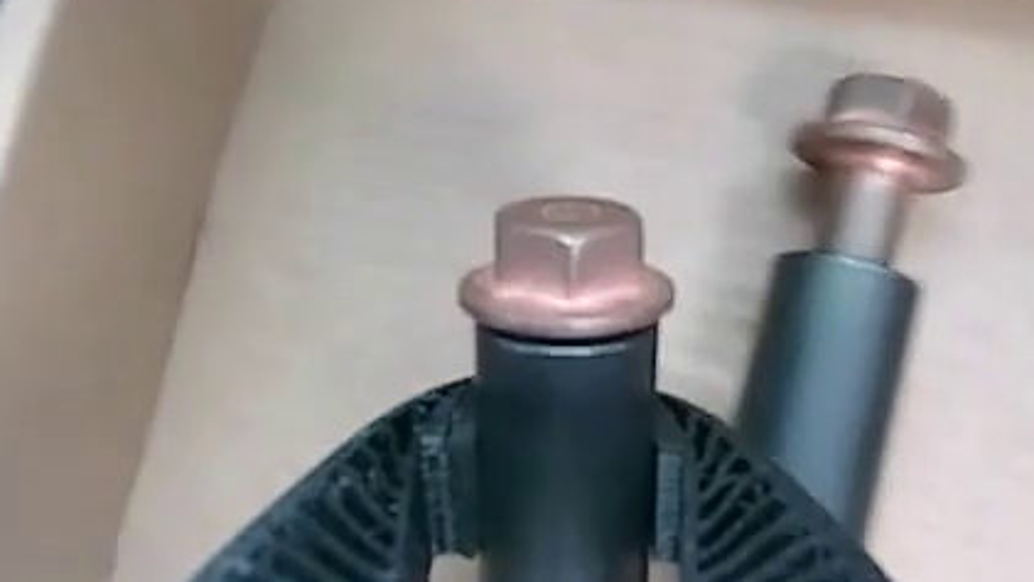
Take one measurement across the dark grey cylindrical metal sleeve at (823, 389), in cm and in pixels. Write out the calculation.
Physical span ~ 1.7 cm
Edges: (749, 373), (892, 405)
Span in the image = sqrt((892 - 749)**2 + (405 - 373)**2) = 147 px
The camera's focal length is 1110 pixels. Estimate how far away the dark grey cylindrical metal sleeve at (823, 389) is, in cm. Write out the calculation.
Depth = focal length * physical span / span in the image = 1110 * 1.7 / 147 = 12.8 cm
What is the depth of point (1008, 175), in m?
0.151
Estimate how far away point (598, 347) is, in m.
0.112
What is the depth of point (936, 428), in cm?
14.6
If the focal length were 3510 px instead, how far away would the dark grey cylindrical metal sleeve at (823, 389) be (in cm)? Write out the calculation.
Depth = focal length * physical span / span in the image = 3510 * 1.7 / 147 = 40.6 cm
